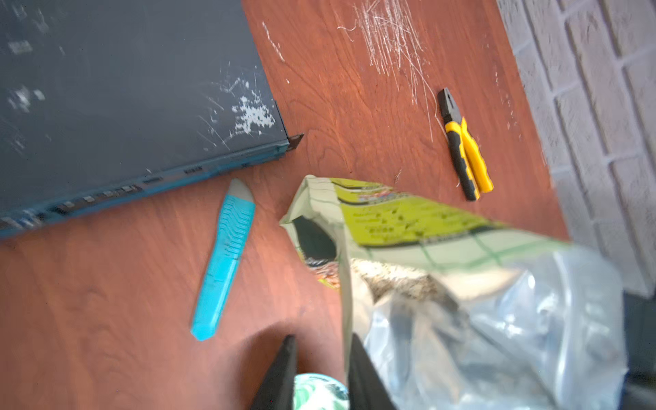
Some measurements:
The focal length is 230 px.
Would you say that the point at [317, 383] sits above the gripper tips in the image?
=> No.
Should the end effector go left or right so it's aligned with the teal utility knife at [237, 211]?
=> Pretty sure it's left.
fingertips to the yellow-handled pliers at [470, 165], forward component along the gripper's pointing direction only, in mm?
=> Close to 314 millimeters.
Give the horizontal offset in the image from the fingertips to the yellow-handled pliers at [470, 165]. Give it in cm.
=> Roughly 24.7 centimeters to the right.
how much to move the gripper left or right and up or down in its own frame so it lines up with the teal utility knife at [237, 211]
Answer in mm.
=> The gripper should go 92 millimeters to the left and 24 millimeters down.
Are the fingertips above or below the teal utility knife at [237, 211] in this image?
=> The fingertips appear below the teal utility knife at [237, 211] in the image.
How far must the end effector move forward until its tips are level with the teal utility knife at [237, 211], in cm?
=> Close to 15.9 centimeters.
